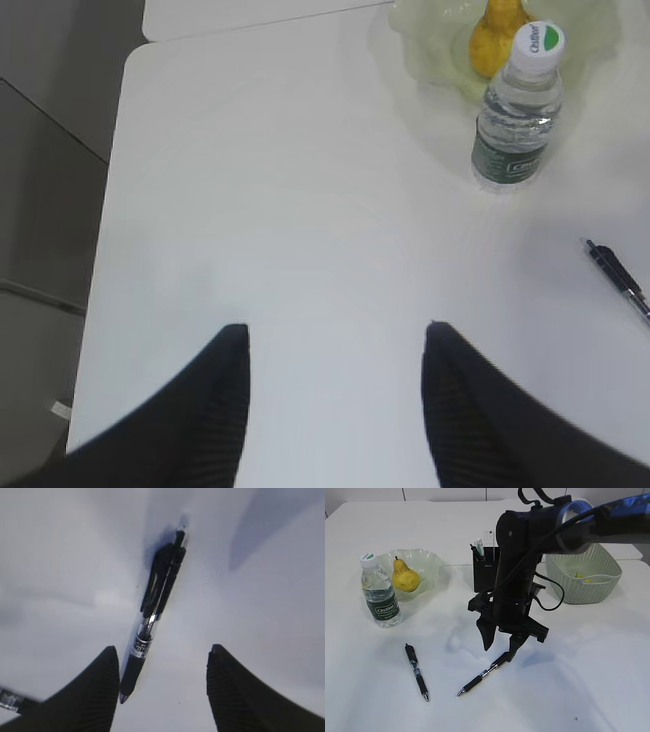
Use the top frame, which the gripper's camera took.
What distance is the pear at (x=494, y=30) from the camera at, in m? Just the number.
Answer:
0.477
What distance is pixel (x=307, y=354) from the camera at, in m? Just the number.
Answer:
0.454
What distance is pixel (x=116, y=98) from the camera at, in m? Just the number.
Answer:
1.269
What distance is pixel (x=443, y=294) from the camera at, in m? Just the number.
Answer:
0.452
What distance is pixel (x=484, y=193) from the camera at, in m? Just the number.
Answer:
0.481
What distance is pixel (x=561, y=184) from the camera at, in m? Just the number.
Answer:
0.471
